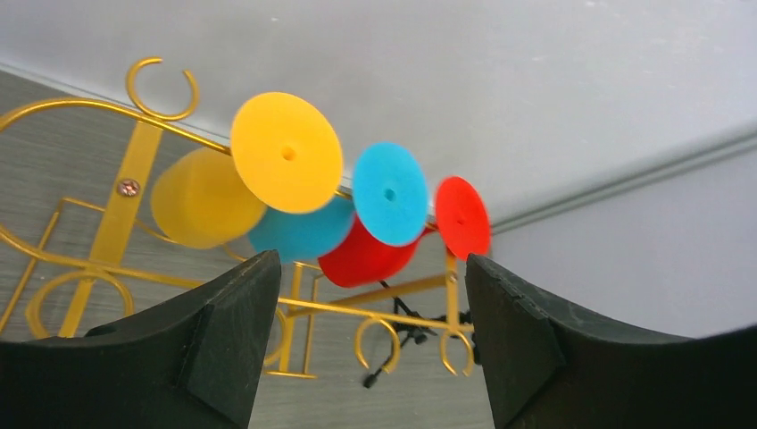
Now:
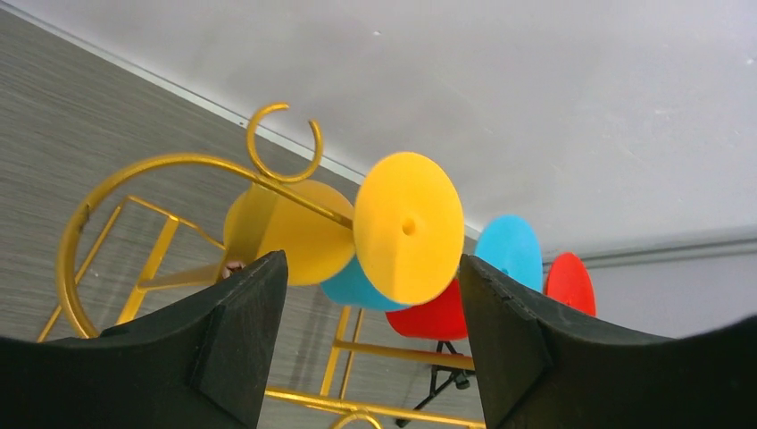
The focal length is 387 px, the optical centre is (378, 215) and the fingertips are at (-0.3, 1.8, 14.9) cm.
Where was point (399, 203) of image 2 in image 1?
[275, 135]
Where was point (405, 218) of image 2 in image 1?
[283, 147]
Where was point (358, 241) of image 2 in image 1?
[240, 164]
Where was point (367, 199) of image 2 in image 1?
[242, 131]
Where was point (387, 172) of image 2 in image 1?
[259, 108]
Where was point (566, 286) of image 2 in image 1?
[454, 206]
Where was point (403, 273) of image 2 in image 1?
[289, 190]
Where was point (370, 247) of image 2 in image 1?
[252, 168]
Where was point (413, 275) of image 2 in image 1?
[299, 192]
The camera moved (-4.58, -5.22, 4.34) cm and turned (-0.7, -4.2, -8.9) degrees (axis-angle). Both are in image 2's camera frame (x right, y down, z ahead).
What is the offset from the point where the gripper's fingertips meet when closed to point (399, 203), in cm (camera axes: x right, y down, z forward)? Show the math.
Same point in image 1: (275, 135)
Lens distortion: small
Corrected for the turn = (275, 135) rotated by (0.7, 4.2, 8.9) degrees = (318, 119)
Shift in y = 119 - 203 = -84 px
Pixels from centre = 119 - 215 = -96 px
Depth = (focal length × move down - pixels from centre × move ahead) / shift = (387 × (-5.22) - (-96) × 4.34) / (-84) = (-2020.14 - (-416.64)) / (-84) = -1603.5 / (-84) = 19.1 cm
Right of the camera = (x - centre x) × depth / focal length = (399 - 378) × 19.1 / 387 = 1.0 cm
Down from the camera = (y - centre y) × depth / focal length = (203 - 215) × 19.1 / 387 = -0.6 cm
Offset = (right, down, depth) - fingertips = (1.0, -0.6, 19.1) - (-0.3, 1.8, 14.9) = (1.3, -2.4, 4.2) cm
Between the fingers? no
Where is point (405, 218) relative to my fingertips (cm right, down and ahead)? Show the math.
Same point in image 1: (283, 147)
Lens distortion: small
Corrected for the turn = (283, 147) rotated by (0.7, 4.2, 8.9) degrees = (324, 132)
Shift in y = 132 - 218 = -86 px
Pixels from centre = 132 - 215 = -83 px
Depth = (focal length × move down - pixels from centre × move ahead) / shift = (387 × (-5.22) - (-83) × 4.34) / (-86) = (-2020.14 - (-360.22)) / (-86) = -1659.92 / (-86) = 19.3 cm
Right of the camera = (x - centre x) × depth / focal length = (405 - 378) × 19.3 / 387 = 1.3 cm
Down from the camera = (y - centre y) × depth / focal length = (218 - 215) × 19.3 / 387 = 0.1 cm
Offset = (right, down, depth) - fingertips = (1.3, 0.1, 19.3) - (-0.3, 1.8, 14.9) = (1.6, -1.7, 4.4) cm
Between the fingers? no
